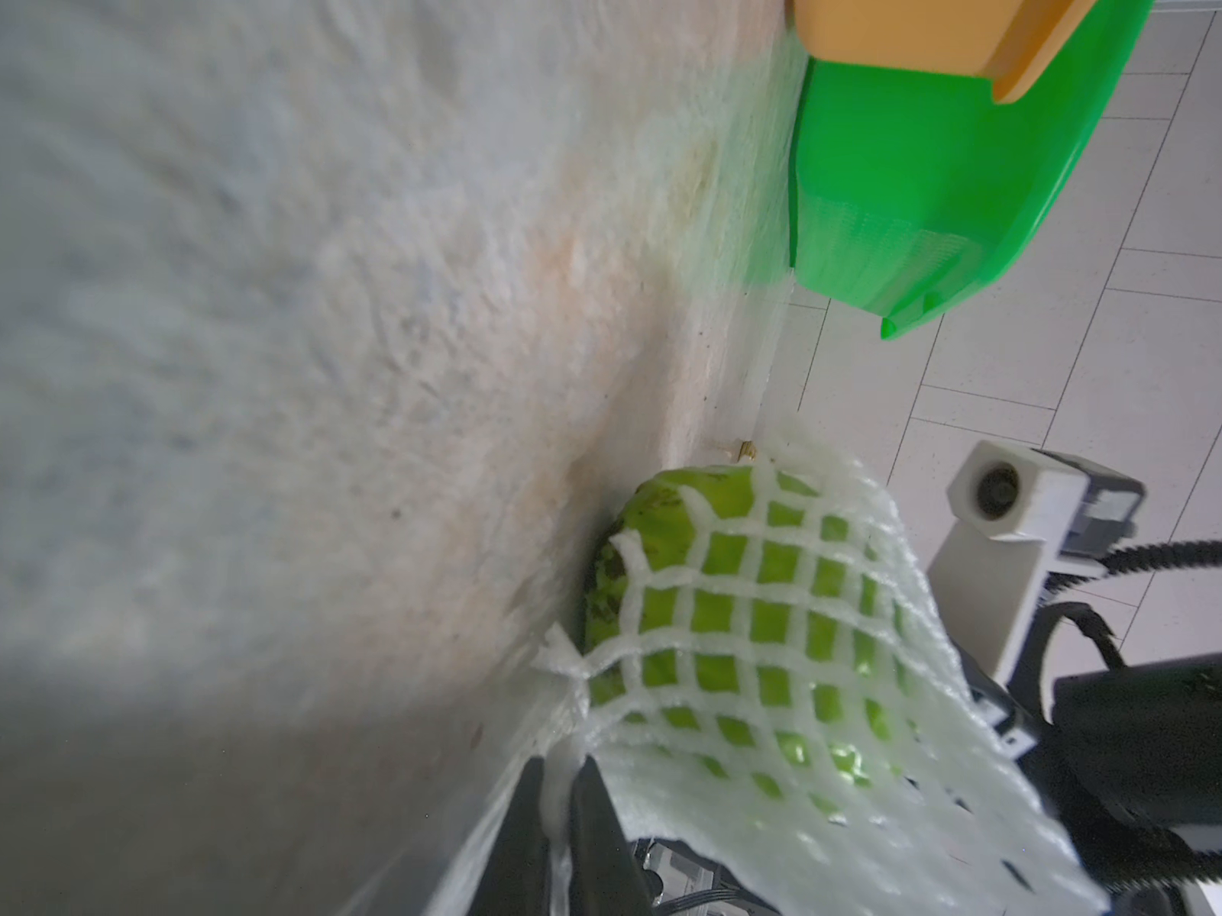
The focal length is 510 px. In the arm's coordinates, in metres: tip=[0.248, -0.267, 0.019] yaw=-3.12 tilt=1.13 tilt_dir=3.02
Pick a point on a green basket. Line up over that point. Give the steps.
Green basket: at (932, 173)
Going straight down, the gripper lands at: (516, 747)
Offset right in the picture ≈ 0.230 m
Offset up in the picture ≈ 0.075 m
Picture right, in the arm's axes = (cos(yaw), sin(yaw)) = (cos(-3.12), sin(-3.12)) = (-1.000, -0.022)
Picture up, in the arm's axes = (-sin(yaw), cos(yaw)) = (0.022, -1.000)
Move = offset right × picture right + offset up × picture up = 0.230 × (-1.000, -0.022) + 0.075 × (0.022, -1.000) = (-0.228, -0.080) m
Goal = tip + move = (0.248, -0.267) + (-0.228, -0.080) = (0.020, -0.347) m
Distance to move = √((-0.228)² + (-0.080)²) = 0.242 m
Lined up already (within 0.02 m)? 0.242 ≥ 0.02, so no
